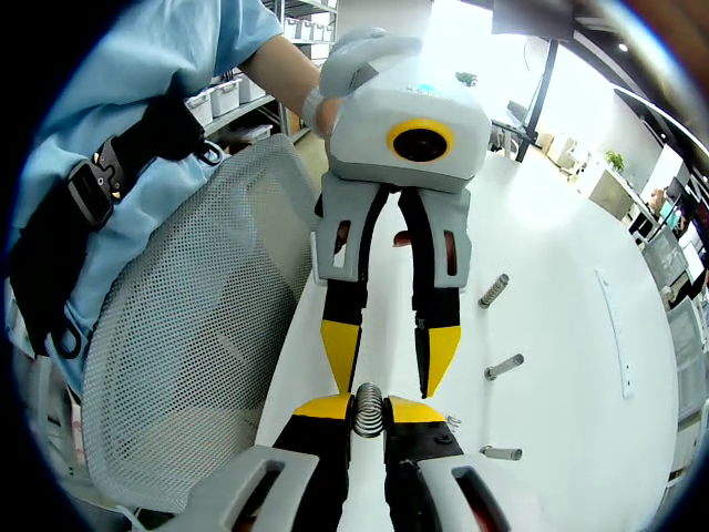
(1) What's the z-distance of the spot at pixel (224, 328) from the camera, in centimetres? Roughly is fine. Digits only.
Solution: 22
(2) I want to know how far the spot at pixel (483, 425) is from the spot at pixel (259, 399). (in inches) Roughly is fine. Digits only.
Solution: 10
